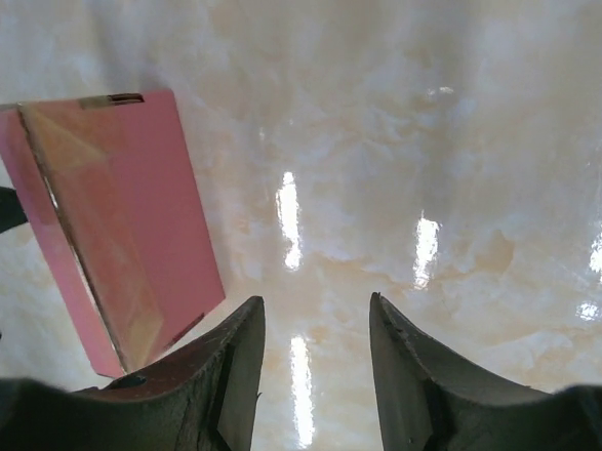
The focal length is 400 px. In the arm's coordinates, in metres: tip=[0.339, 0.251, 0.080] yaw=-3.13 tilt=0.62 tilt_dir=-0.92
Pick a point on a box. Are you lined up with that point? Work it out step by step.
Box: at (98, 166)
Where the gripper would land, going straight down: (369, 245)
Gap right in the picture ≈ -0.107 m
Gap up in the picture ≈ 0.042 m
Picture right, in the arm's axes = (cos(yaw), sin(yaw)) = (cos(-3.13), sin(-3.13)) = (-1.000, -0.012)
Picture up, in the arm's axes = (-sin(yaw), cos(yaw)) = (0.012, -1.000)
Move = gap right * picture right + gap up * picture up = -0.107 * (-1.000, -0.012) + 0.042 * (0.012, -1.000) = (0.108, -0.041) m
New position = tip + move = (0.339, 0.251) + (0.108, -0.041) = (0.447, 0.210) m
Distance to move = sqrt(0.108^2 + (-0.041)^2) = 0.116 m
Lined up (within 0.02 m)? 0.116 >= 0.02, so no
